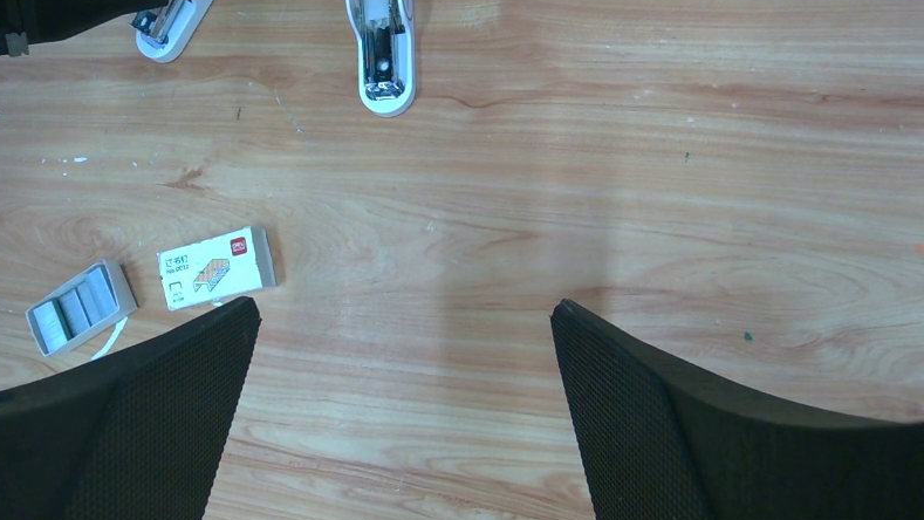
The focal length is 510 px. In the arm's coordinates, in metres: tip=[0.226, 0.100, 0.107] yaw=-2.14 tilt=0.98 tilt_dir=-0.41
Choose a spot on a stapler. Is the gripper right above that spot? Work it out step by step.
Stapler: pixel (391, 80)
Going straight down, the gripper lands at: (455, 301)
Error right in the picture ≈ -0.027 m
Error up in the picture ≈ 0.104 m
Picture right, in the arm's axes = (cos(yaw), sin(yaw)) = (cos(-2.14), sin(-2.14)) = (-0.539, -0.842)
Picture up, in the arm's axes = (-sin(yaw), cos(yaw)) = (0.842, -0.539)
Move = error right × picture right + error up × picture up = -0.027 × (-0.539, -0.842) + 0.104 × (0.842, -0.539) = (0.102, -0.033) m
New position = tip + move = (0.226, 0.100) + (0.102, -0.033) = (0.328, 0.067) m
Length of the move = √(0.102² + (-0.033)²) = 0.107 m
Lined up (within 0.02 m)? 0.107 ≥ 0.02, so no
